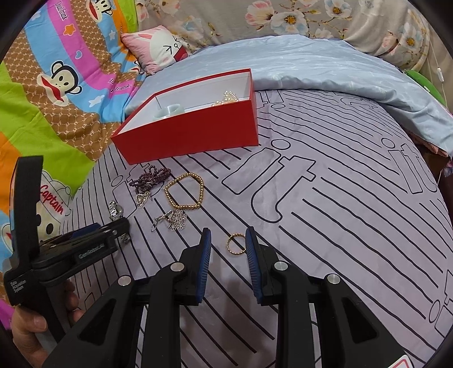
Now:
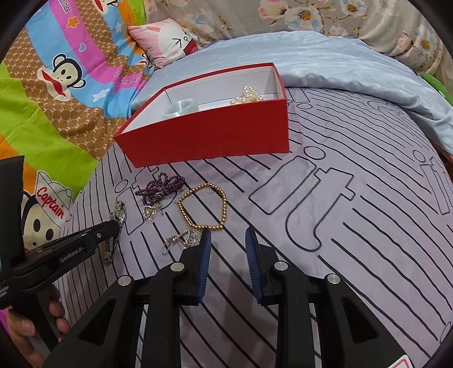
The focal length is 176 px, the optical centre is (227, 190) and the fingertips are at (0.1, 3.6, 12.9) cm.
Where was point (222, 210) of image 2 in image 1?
[199, 193]
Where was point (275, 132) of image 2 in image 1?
[246, 129]
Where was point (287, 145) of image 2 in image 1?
[256, 139]
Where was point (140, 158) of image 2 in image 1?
[133, 156]
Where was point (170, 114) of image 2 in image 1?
[160, 117]
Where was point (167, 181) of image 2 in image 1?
[156, 173]
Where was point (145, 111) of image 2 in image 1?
[138, 115]
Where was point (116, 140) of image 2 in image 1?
[113, 141]
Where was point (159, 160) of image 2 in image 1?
[150, 158]
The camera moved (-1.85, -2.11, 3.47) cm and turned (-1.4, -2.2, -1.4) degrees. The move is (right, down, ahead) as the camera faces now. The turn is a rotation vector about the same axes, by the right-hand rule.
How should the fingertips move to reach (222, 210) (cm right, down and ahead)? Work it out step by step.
In image 1: (199, 193)
Lens distortion: small
Without the rotation = (199, 193) rotated by (1.4, 2.2, 1.4) degrees = (206, 188)
Disparity in y = 188 - 210 = -22 px
Pixels from centre = 188 - 190 = -2 px
Depth = (focal length · move down - pixels from centre · move ahead) / disparity = (176 · (-2.11) - (-2) · 3.47) / (-22) = (-371.36 - (-6.94)) / (-22) = -364.42 / (-22) = 16.6 cm
Right of the camera = (x - centre x) · depth / focal length = (222 - 227) · 16.6 / 176 = -0.5 cm
Down from the camera = (y - centre y) · depth / focal length = (210 - 190) · 16.6 / 176 = 1.9 cm
From the fingertips = (right, down, depth) - fingertips = (-0.5, 1.9, 16.6) - (0.1, 3.6, 12.9) = (-0.6, -1.7, 3.7) cm
Between the fingers? no
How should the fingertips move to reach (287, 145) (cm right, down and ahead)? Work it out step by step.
In image 1: (256, 139)
Lens distortion: too large to triangulate
Depth ≈ 18.0 cm
Right of the camera ≈ 6.5 cm
Down from the camera ≈ -4.9 cm
From the fingertips = (right, down, depth) - fingertips = (6.5, -4.9, 18.0) - (0.1, 3.6, 12.9) = (6.4, -8.5, 5.1) cm
Between the fingers? no
